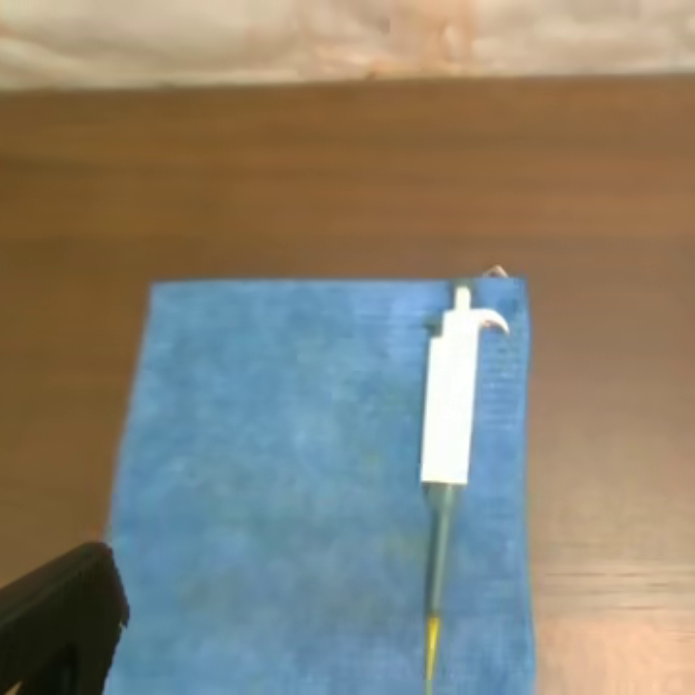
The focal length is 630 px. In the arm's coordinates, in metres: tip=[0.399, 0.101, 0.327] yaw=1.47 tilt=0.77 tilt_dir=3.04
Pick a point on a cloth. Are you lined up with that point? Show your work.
Cloth: pixel (269, 528)
Going straight down, the gripper lands at: (439, 554)
Gap right in the picture ≈ -0.113 m
Gap up in the picture ≈ 0.014 m
Picture right, in the arm's axes = (cos(yaw), sin(yaw)) = (cos(1.47), sin(1.47)) = (0.101, 0.995)
Picture up, in the arm's axes = (-sin(yaw), cos(yaw)) = (-0.995, 0.101)
Move = gap right · picture right + gap up · picture up = -0.113 · (0.101, 0.995) + 0.014 · (-0.995, 0.101) = (-0.025, -0.111) m
Goal = tip + move = (0.399, 0.101) + (-0.025, -0.111) = (0.374, -0.010) m
Distance to move = √((-0.025)² + (-0.111)²) = 0.114 m
Lined up (within 0.02 m)? 0.114 ≥ 0.02, so no
